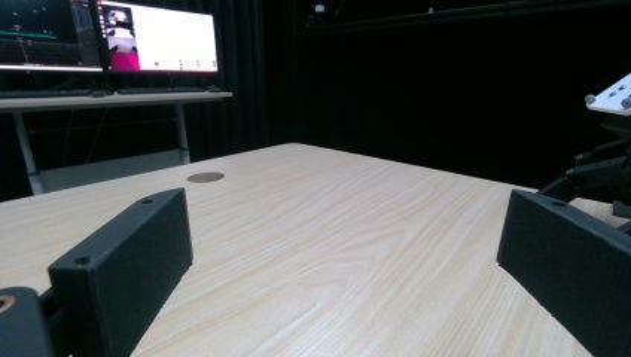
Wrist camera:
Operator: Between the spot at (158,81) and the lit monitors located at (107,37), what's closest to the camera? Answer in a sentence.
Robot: Comparing how far the spot at (158,81) and the lit monitors located at (107,37) are from the camera, the nearer is the lit monitors located at (107,37).
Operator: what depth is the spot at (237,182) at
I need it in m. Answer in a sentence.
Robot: In this image, the depth of the spot at (237,182) is roughly 0.426 m.
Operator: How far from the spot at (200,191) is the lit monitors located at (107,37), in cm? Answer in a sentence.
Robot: As the crow flies, the lit monitors located at (107,37) to the spot at (200,191) is 171.6 cm.
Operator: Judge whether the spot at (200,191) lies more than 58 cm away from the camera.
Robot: No.
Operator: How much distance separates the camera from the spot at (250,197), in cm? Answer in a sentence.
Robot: The spot at (250,197) appears at a camera distance of 37.5 cm.
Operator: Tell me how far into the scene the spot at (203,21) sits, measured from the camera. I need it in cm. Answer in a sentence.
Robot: Looking through the camera, the spot at (203,21) is about 194.3 cm away.
